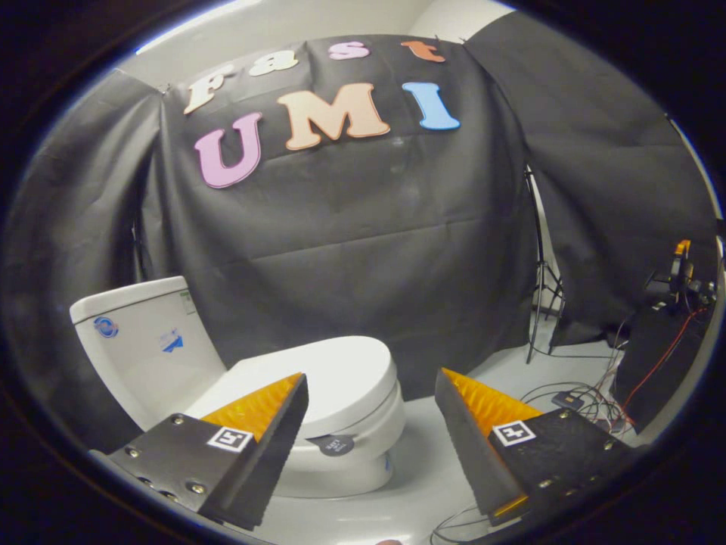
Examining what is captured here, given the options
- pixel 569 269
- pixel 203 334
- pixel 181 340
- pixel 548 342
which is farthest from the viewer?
pixel 548 342

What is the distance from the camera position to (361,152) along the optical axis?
752mm

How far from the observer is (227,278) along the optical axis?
81.3 centimetres

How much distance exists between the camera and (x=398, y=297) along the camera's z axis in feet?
2.566

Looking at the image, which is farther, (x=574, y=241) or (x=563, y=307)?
(x=563, y=307)

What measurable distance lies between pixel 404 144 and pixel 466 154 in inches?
8.50

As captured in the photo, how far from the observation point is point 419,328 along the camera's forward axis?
0.811 m

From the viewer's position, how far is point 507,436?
0.058 meters

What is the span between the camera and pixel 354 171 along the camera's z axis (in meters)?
0.763

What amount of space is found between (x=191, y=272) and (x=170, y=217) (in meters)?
0.286

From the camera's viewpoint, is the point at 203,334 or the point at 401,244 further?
the point at 401,244

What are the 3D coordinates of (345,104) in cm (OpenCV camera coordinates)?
(-7.2, -70.5, 70.8)

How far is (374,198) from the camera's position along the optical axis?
0.773 meters

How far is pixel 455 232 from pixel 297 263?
523 mm

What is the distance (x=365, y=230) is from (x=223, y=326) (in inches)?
26.43

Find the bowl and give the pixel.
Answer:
(351, 462)

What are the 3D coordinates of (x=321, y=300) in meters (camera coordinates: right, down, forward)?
(-0.138, 0.103, 0.801)

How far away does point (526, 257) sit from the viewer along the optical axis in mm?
817

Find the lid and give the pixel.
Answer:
[328,374]

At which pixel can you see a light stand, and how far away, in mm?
(543, 284), 866 mm
